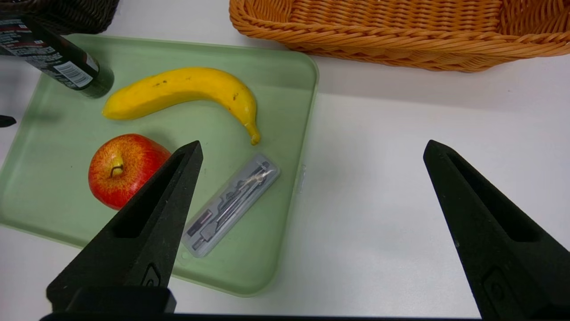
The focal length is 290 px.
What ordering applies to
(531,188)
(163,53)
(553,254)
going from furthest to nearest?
(163,53), (531,188), (553,254)

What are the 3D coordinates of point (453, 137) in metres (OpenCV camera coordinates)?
(0.169, -0.025, 0.292)

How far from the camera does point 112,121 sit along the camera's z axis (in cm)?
37.0

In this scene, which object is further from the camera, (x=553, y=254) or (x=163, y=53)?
(x=163, y=53)

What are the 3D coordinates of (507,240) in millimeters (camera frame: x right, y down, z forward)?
(54, 19, 69)

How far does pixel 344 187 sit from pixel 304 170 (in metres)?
0.046

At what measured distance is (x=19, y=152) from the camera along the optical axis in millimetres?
386

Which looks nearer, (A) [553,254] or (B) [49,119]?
(A) [553,254]

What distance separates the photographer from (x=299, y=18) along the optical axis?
34.7 centimetres

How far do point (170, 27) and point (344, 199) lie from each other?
12.91 inches

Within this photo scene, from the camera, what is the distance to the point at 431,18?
0.313m

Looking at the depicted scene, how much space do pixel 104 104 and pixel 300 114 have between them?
0.263 metres

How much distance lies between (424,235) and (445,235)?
0.060ft

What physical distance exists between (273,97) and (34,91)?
34.2 cm

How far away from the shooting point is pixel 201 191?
1.059ft

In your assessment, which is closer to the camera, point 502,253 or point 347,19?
point 502,253

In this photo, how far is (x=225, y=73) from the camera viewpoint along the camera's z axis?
0.325m

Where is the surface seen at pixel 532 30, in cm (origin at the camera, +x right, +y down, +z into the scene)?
(21.7, -11.7, 25.4)

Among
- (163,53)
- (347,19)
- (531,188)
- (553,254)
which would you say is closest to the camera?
(553,254)

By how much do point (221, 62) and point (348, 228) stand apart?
0.823 feet

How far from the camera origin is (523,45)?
0.212m

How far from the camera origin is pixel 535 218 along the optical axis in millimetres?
261

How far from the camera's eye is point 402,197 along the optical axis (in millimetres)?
286
